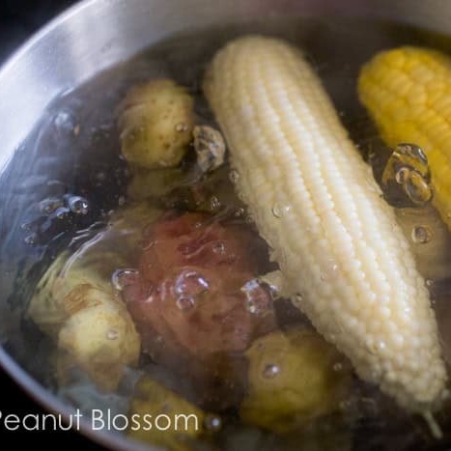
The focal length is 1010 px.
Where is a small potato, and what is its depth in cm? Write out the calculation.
Position in the image: (93, 302)
Edges: (62, 381), (114, 213)
Size in pixels = sqrt((114 - 62)^2 + (381 - 213)^2) = 176 px
True size ≈ 6.4 cm
Distance = focal length * true size / size in pixels = 1010 * 6.4 / 176 = 36.7 cm
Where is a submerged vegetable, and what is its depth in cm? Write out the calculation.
Position in the image: (324, 216)
Edges: (232, 42), (429, 410)
Size in pixels = sqrt((429 - 232)^2 + (410 - 42)^2) = 417 px
True size ≈ 15.4 cm
Distance = focal length * true size / size in pixels = 1010 * 15.4 / 417 = 37.3 cm
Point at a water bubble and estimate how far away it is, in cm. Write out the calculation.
Position in the image: (209, 148)
Edges: (204, 126), (213, 169)
Size in pixels = sqrt((213 - 204)^2 + (169 - 126)^2) = 44 px
True size ≈ 1.8 cm
Distance = focal length * true size / size in pixels = 1010 * 1.8 / 44 = 41.3 cm
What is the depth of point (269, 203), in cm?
38.4
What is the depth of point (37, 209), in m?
0.402
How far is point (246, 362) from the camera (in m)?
0.352
